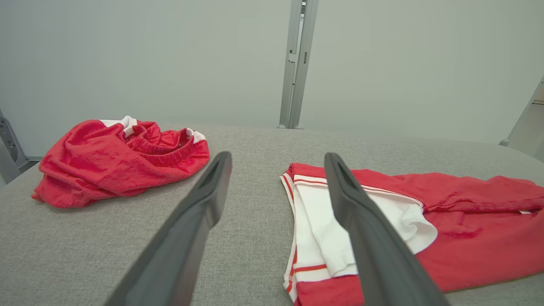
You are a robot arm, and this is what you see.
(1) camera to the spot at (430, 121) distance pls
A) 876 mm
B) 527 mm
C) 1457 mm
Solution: A
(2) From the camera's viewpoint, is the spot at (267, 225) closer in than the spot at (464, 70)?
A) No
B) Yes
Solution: B
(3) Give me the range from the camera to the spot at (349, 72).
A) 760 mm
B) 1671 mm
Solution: A
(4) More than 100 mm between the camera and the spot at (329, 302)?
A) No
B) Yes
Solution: B
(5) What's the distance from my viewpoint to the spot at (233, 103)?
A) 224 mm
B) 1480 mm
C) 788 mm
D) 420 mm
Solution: C
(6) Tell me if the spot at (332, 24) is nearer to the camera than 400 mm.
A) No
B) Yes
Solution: A
